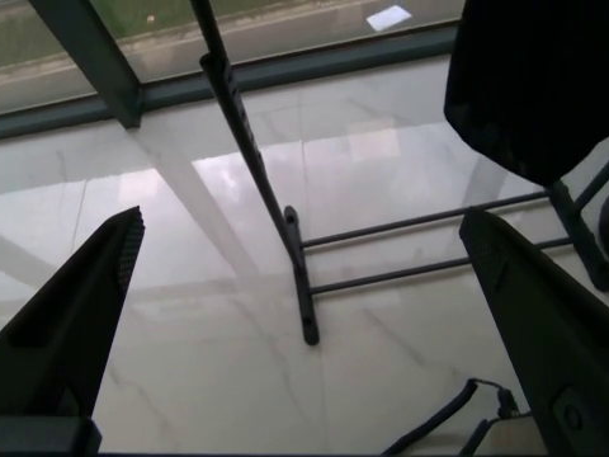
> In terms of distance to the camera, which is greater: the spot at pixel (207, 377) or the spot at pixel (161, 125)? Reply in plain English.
Comparing the spot at pixel (161, 125) and the spot at pixel (207, 377), the more distant object is the spot at pixel (161, 125).
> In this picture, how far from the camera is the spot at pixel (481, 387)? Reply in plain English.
In camera coordinates, the spot at pixel (481, 387) has a depth of 3.1 feet.
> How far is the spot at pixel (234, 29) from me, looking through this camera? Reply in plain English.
The spot at pixel (234, 29) has a depth from the camera of 4.4 feet.
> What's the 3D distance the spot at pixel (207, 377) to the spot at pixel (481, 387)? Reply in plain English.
In the real scene, the spot at pixel (207, 377) and the spot at pixel (481, 387) are separated by 2.1 feet, point to point.
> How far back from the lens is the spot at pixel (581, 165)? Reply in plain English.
By my estimate, the spot at pixel (581, 165) is 3.9 feet from the camera.
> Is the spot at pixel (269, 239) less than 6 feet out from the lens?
Yep
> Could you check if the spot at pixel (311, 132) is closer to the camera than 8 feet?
Yep
